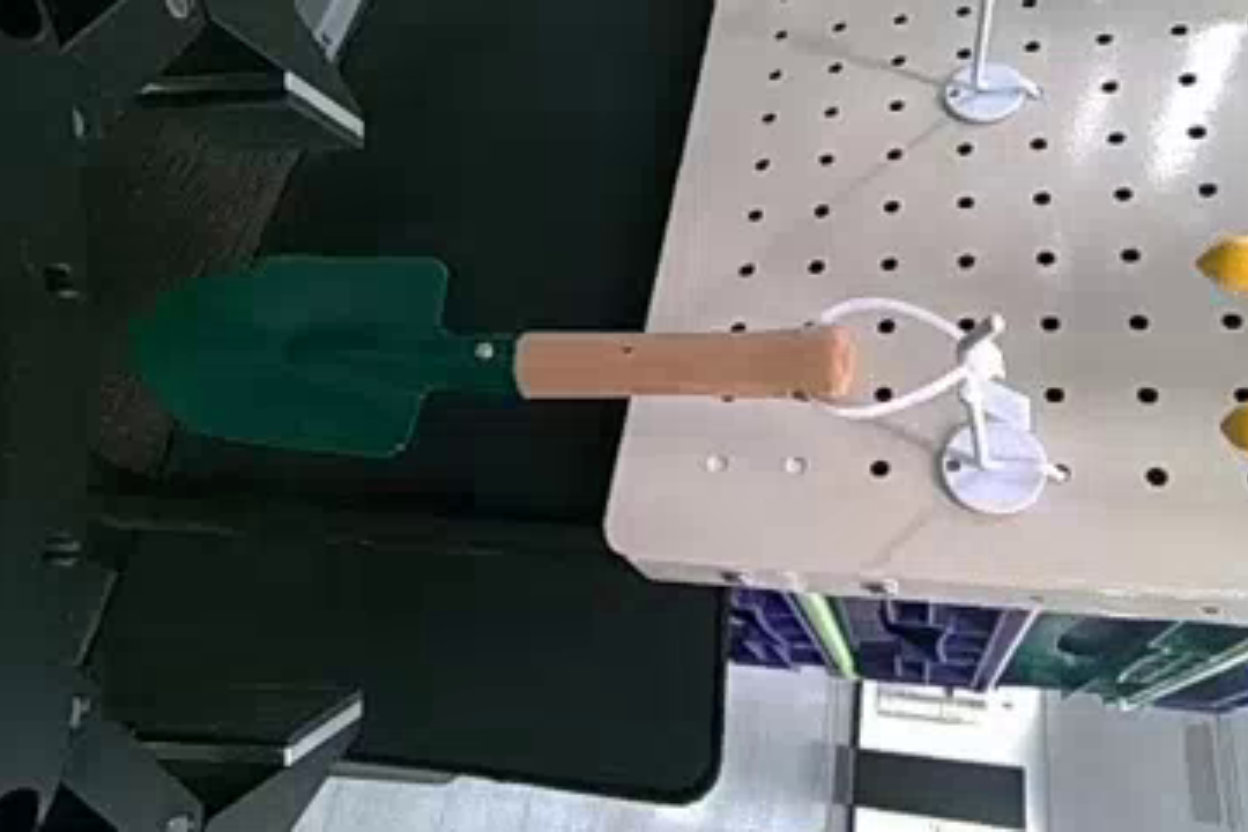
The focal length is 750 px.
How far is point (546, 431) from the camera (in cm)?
32.4
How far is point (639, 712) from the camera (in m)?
0.287
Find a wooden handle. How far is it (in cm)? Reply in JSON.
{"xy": [792, 362], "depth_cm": 18.4}
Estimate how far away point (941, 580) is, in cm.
23.8
